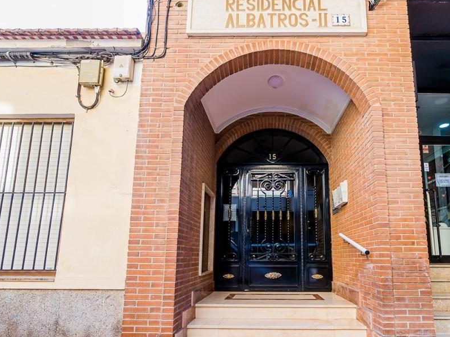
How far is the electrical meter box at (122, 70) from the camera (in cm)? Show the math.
Edges: (123, 55), (123, 82)
Physical size ~ 31.8 cm
Size in the image = 82 - 55 = 27 px
Focal length ~ 320 px
Depth = focal length * physical size / size in the image = 320 * 31.8 / 27 = 376.9 cm
